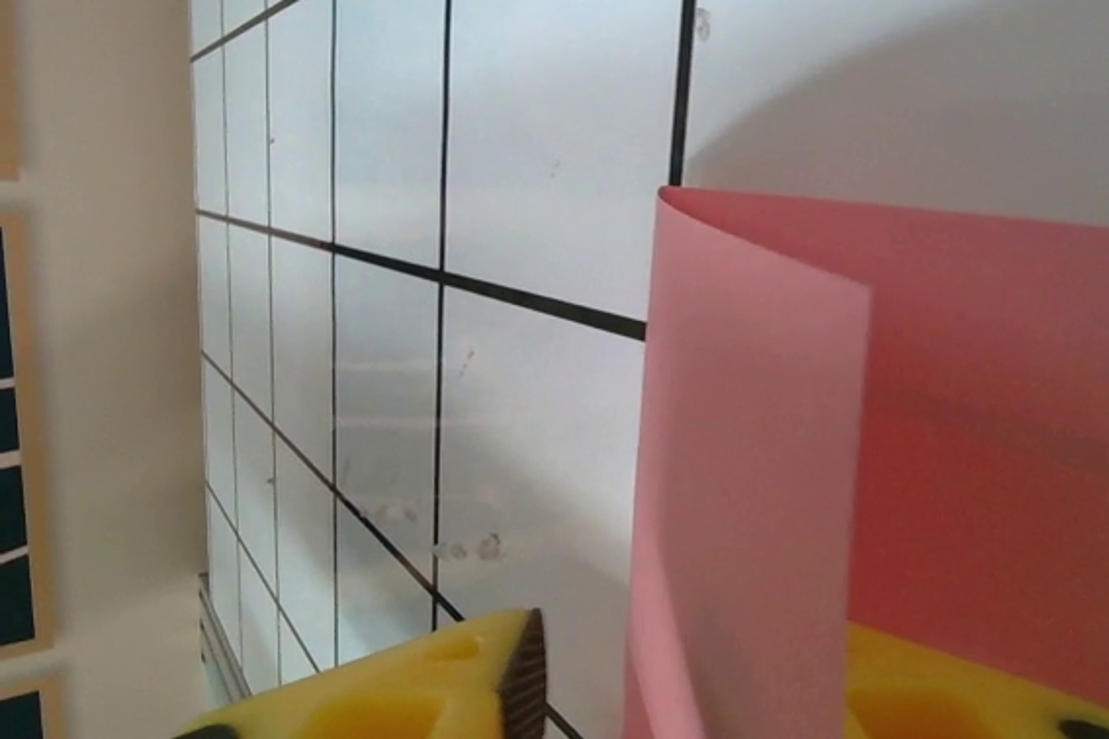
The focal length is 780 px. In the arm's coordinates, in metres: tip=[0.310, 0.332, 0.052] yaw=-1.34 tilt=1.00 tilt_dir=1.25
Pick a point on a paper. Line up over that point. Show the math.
Paper: at (1045, 458)
Where the gripper would land: (825, 589)
Offset right in the picture ≈ 0.031 m
Offset up in the picture ≈ 0.022 m
Picture right, in the arm's axes = (cos(yaw), sin(yaw)) = (cos(-1.34), sin(-1.34)) = (0.229, -0.973)
Picture up, in the arm's axes = (-sin(yaw), cos(yaw)) = (0.973, 0.229)
Move = offset right * picture right + offset up * picture up = 0.031 * (0.229, -0.973) + 0.022 * (0.973, 0.229) = (0.029, -0.025) m
Goal = tip + move = (0.310, 0.332) + (0.029, -0.025) = (0.339, 0.307) m
Distance to move = sqrt(0.029^2 + (-0.025)^2) = 0.038 m
Lined up before the move (within 0.02 m)? 0.038 >= 0.02, so no
